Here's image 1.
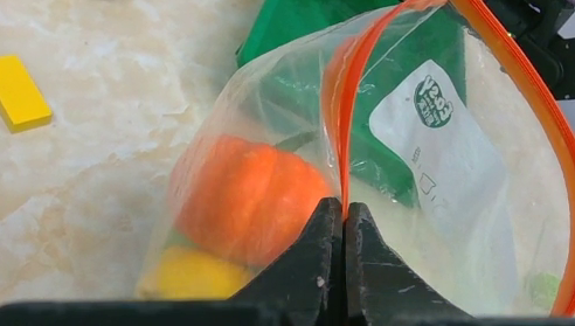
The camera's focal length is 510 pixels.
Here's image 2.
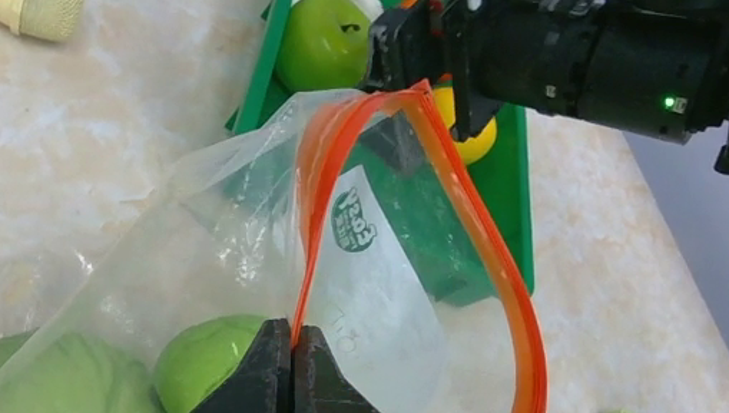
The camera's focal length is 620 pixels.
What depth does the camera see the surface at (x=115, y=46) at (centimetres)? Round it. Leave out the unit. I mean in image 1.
42
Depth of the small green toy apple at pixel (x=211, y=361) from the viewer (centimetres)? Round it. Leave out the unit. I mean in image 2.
17
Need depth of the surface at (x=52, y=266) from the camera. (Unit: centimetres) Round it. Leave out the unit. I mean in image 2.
32
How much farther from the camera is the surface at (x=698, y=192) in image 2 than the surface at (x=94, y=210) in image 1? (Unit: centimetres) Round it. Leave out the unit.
47
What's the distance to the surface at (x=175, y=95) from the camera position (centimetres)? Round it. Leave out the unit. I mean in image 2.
43
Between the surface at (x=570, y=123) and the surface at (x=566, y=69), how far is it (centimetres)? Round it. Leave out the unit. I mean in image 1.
44
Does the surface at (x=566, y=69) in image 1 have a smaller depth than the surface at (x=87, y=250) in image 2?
No.
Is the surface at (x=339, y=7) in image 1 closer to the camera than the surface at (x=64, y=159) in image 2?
No.
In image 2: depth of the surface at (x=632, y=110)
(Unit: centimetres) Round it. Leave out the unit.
31
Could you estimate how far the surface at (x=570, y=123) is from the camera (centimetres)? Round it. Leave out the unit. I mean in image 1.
81
